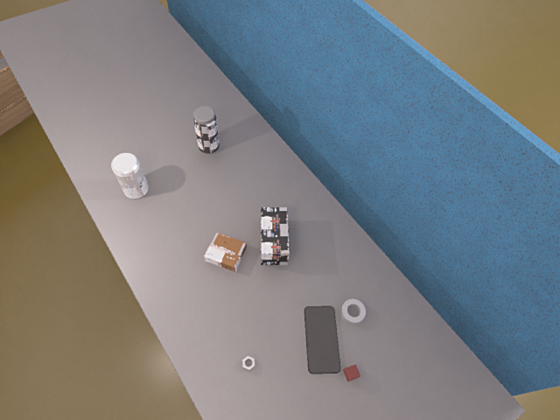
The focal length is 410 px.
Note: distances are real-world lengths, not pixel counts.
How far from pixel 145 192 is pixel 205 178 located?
16.5 cm

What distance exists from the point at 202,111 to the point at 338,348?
2.278 feet

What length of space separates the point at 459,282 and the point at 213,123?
2.499 ft

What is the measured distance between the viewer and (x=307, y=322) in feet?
3.107

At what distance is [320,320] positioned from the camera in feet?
3.119

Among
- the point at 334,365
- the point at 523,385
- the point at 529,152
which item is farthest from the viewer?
the point at 523,385

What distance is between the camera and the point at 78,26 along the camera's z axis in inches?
57.35

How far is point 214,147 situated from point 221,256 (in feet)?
1.147

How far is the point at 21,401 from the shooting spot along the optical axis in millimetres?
1499

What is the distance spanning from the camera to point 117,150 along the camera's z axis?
1.182 meters

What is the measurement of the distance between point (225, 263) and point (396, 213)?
18.98 inches

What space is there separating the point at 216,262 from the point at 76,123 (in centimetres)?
64.2

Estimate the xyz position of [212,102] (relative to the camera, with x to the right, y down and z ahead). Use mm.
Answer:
(-218, -344, 1302)

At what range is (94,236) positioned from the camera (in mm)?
1857

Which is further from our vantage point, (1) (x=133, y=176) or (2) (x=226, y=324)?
(1) (x=133, y=176)

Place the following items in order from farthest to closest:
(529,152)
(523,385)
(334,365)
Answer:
(523,385), (334,365), (529,152)

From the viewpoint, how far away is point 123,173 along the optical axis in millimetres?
1000

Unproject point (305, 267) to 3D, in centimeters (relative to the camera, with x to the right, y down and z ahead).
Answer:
(6.5, 14.5, 102.7)

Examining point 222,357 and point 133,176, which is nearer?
point 222,357

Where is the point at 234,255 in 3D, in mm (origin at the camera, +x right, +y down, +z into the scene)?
(-111, 111, 1002)

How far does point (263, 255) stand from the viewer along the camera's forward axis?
971mm

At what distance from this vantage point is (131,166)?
1.007 meters
